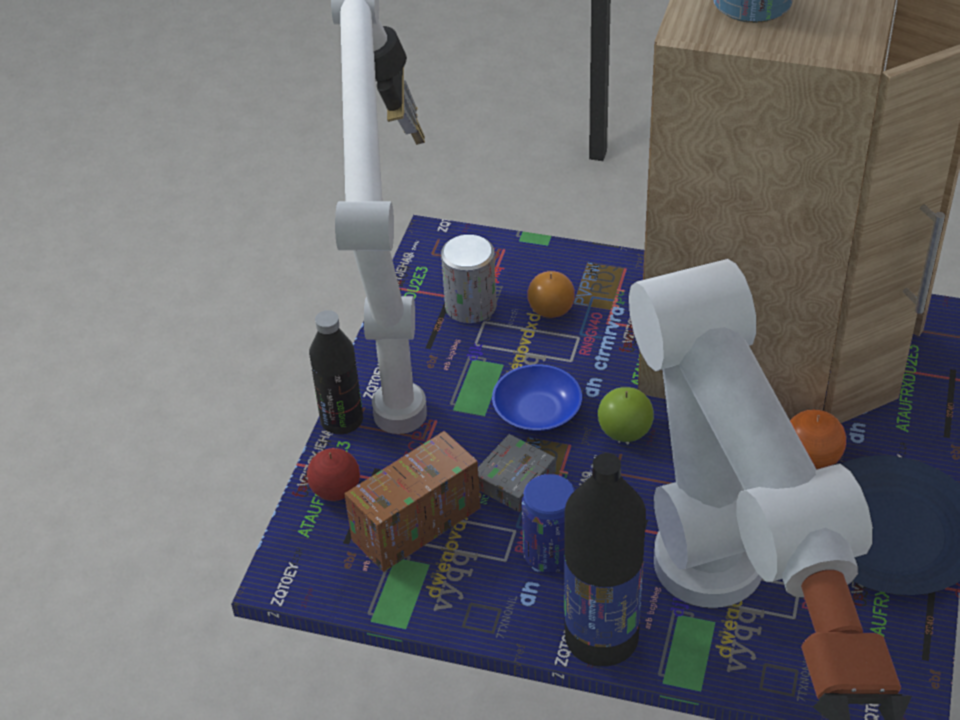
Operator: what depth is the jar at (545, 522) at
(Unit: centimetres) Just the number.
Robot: 187
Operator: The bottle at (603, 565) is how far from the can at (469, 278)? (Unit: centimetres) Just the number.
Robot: 61
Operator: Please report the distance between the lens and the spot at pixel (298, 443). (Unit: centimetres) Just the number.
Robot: 322
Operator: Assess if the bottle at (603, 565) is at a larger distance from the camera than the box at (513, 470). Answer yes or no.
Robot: no
